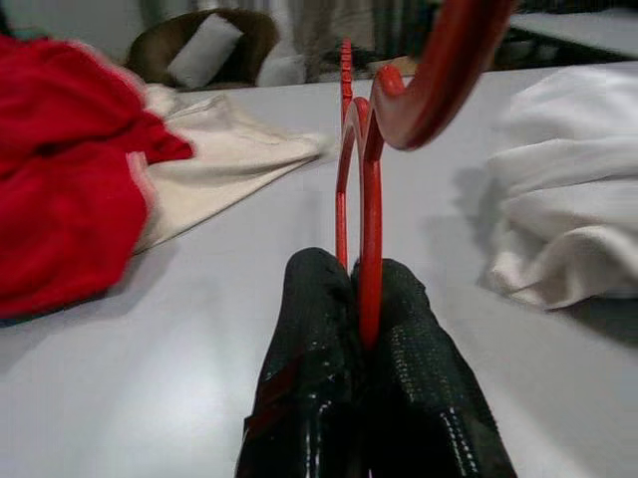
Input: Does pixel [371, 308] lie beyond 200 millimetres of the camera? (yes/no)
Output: no
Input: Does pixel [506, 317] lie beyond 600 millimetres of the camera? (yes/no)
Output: no
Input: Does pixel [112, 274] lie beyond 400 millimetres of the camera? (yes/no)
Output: no
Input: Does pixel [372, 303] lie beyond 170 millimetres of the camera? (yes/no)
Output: no
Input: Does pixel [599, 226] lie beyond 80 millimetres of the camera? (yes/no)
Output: yes
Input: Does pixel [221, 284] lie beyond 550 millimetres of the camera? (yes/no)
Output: no
